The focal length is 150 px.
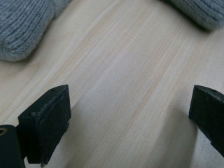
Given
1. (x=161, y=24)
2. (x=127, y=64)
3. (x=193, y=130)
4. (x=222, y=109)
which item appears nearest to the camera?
(x=222, y=109)

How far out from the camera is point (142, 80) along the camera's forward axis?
117mm

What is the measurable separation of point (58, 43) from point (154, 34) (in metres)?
0.09

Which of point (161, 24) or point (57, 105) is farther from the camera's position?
point (161, 24)

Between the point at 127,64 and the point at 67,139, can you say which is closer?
the point at 67,139

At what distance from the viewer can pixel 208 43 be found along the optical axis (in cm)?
13.2

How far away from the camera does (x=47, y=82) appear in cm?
11.8

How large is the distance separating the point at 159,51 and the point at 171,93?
0.04 metres

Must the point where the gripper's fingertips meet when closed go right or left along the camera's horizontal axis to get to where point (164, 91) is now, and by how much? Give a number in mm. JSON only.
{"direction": "right", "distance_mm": 26}

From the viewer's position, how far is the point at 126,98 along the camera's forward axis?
4.34 inches

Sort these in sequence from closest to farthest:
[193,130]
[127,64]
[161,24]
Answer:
[193,130] < [127,64] < [161,24]

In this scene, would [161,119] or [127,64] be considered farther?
[127,64]

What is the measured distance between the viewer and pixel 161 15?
15.1 centimetres

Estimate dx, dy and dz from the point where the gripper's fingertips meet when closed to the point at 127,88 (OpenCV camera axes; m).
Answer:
(-0.001, -0.004, 0.001)

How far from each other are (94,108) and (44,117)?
0.153 ft

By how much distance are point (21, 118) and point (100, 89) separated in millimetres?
61

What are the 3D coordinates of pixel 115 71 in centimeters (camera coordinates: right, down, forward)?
(0.3, -1.0, 12.1)

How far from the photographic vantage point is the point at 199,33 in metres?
0.14

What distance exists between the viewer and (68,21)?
14.9 cm

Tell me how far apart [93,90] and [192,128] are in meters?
0.07

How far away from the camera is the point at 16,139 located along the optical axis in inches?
2.15

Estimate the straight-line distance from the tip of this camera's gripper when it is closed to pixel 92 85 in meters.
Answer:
0.03

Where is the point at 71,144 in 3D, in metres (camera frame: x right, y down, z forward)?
(-0.026, 0.039, 0.097)

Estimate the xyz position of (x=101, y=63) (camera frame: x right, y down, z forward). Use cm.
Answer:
(-0.9, -1.7, 12.5)

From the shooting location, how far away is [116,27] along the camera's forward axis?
0.472ft

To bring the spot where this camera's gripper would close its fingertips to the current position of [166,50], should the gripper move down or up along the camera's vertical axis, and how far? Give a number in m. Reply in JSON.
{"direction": "up", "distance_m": 0.036}

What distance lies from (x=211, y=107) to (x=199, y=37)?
3.45 inches
